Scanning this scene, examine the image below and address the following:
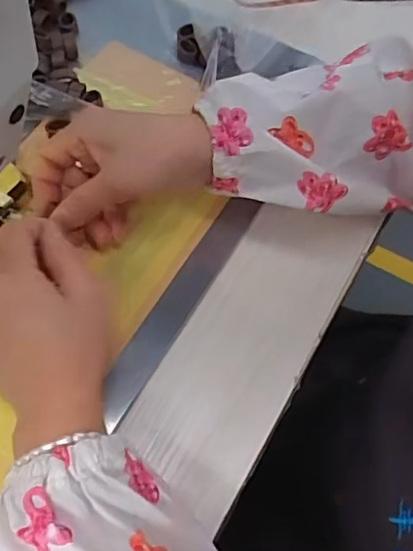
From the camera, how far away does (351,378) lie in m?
0.44

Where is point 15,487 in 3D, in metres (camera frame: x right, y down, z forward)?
(-0.087, 0.097, 0.254)

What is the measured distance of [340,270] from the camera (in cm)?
37.4

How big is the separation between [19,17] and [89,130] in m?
0.11

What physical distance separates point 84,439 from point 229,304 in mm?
135

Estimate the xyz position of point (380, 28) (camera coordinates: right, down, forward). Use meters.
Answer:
(0.156, -0.222, 0.513)

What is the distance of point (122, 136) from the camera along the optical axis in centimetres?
33.6

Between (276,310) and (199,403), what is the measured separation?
0.258 feet

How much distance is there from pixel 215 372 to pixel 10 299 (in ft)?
0.41

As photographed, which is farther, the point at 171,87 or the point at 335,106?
the point at 171,87

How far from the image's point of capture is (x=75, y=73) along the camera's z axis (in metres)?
0.44

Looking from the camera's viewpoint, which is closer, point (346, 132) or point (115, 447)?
point (115, 447)

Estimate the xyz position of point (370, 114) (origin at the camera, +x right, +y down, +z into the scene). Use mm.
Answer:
(99, -97, 342)

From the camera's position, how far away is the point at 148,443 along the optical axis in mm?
314

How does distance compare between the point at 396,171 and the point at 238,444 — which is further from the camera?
the point at 396,171

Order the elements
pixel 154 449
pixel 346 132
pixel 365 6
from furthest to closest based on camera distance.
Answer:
pixel 365 6
pixel 346 132
pixel 154 449

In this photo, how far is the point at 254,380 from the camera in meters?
0.34

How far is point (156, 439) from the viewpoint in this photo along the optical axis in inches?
12.44

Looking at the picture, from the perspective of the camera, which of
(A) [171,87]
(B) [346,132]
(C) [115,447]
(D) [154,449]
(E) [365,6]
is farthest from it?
(E) [365,6]

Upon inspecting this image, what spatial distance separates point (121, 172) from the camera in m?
0.34

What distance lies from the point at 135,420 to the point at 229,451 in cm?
5.6

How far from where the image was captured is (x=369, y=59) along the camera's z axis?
0.35 metres

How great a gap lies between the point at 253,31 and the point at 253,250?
20.6cm
